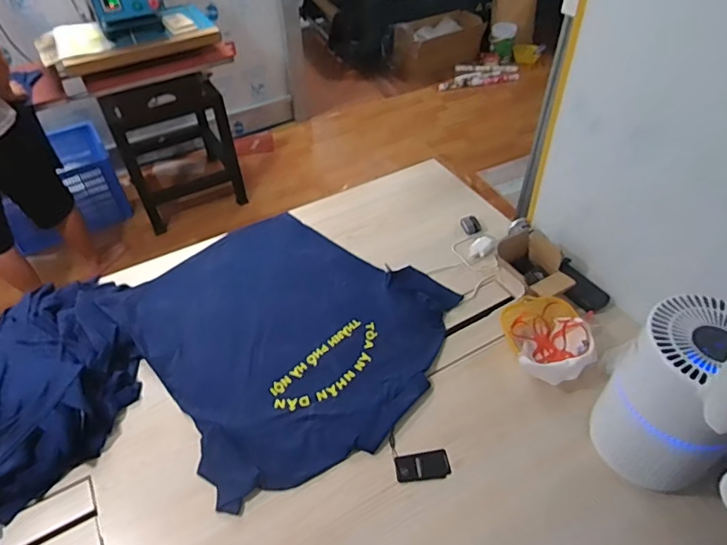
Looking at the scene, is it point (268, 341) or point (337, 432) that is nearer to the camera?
point (337, 432)

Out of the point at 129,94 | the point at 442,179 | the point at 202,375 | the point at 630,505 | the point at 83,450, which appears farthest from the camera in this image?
the point at 129,94

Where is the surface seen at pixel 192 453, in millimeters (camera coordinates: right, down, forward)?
(-320, 340, 938)

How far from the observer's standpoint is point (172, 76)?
82.65 inches

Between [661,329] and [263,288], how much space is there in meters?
0.849

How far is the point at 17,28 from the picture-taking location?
86.74 inches

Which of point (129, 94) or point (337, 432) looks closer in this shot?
point (337, 432)

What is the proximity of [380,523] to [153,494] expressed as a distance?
40.6 cm

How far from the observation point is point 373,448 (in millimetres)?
923

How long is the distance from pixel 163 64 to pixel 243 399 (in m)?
1.629

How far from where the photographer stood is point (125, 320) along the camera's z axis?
1.137m

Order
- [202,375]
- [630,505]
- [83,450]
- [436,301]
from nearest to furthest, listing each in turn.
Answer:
[630,505] < [83,450] < [202,375] < [436,301]

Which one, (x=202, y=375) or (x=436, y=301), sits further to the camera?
(x=436, y=301)

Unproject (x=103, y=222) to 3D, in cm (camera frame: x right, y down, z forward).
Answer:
(-126.2, -24.5, 243.1)

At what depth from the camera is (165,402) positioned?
1.016 metres

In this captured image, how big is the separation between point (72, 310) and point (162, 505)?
503 mm

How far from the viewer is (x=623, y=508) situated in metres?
0.835

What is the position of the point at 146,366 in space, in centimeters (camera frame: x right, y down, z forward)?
(-46.4, 20.1, 106.8)

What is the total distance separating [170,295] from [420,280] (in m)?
0.613

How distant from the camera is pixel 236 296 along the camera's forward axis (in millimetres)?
1223

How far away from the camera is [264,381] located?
104.7 centimetres

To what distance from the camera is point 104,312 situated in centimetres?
112.5

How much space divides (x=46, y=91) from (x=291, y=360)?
5.596 ft
